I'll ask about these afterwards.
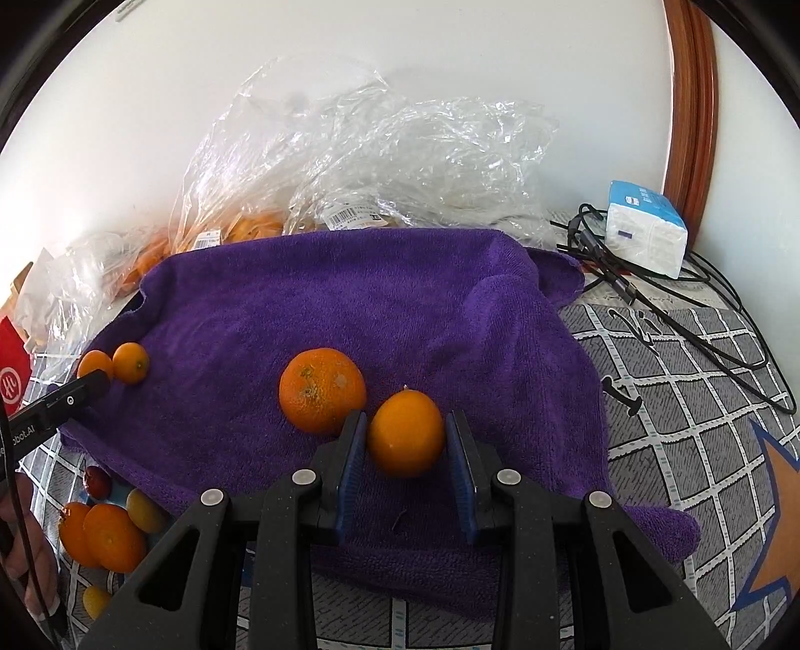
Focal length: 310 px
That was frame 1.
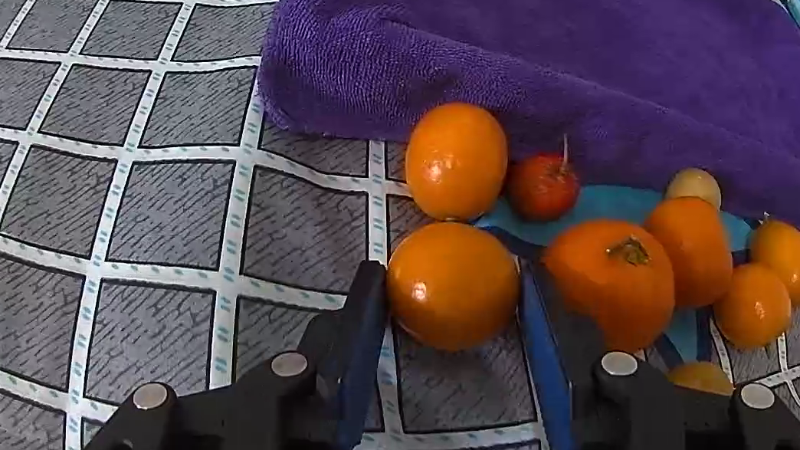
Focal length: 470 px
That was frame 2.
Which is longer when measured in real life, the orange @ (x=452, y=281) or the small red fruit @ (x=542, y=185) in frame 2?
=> The orange.
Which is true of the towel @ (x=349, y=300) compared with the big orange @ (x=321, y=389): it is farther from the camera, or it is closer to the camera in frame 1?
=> Farther.
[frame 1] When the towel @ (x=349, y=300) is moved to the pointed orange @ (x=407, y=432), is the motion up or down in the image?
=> Down.
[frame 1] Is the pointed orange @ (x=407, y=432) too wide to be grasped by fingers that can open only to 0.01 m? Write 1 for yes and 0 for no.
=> 1
